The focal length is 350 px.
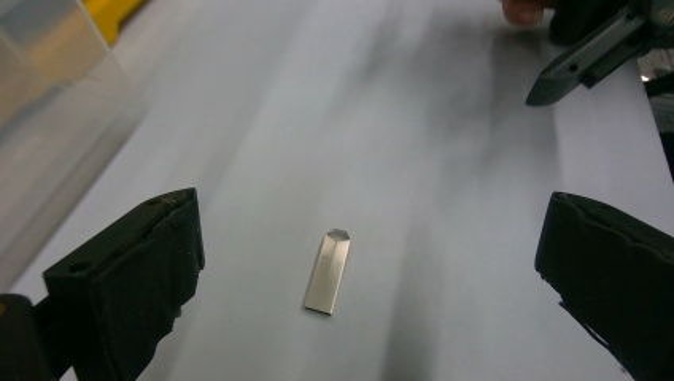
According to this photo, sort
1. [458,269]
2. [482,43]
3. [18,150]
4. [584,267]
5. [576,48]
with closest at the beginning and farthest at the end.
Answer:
[584,267], [576,48], [458,269], [18,150], [482,43]

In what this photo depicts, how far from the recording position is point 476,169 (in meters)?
0.19

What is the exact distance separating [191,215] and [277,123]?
0.13 metres

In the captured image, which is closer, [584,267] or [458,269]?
[584,267]

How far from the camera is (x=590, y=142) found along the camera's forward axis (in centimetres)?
19.7

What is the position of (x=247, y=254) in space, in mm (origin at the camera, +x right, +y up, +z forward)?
(-42, -30, 160)

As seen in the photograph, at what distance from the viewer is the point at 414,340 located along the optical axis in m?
0.14

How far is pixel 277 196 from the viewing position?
6.93 inches

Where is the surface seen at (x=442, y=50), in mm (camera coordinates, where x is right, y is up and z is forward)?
(73, 98, 239)

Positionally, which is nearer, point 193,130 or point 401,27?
point 193,130

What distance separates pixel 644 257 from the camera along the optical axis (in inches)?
2.50

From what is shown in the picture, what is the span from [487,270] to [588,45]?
99mm

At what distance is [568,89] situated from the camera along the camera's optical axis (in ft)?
0.44

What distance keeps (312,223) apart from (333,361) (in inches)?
2.44

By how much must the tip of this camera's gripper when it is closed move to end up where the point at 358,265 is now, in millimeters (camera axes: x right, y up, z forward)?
(0, -27, 44)

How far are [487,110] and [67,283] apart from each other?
0.21 m

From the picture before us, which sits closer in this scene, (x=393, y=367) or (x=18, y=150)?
(x=393, y=367)

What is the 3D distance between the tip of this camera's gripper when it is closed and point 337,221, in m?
0.06

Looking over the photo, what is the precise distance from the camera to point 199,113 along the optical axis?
206mm

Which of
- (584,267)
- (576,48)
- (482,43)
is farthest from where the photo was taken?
(482,43)

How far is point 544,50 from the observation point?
0.24 metres

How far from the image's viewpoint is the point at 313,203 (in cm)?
17.4

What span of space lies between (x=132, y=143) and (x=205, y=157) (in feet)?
0.14

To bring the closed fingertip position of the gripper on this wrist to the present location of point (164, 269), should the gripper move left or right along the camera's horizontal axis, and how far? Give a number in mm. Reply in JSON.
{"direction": "left", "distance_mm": 46}

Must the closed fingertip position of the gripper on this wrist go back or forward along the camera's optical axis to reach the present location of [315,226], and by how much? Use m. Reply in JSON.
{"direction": "forward", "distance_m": 0.054}

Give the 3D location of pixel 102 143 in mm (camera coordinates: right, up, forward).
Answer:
(-132, 27, 193)

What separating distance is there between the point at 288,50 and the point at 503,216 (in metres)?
0.17
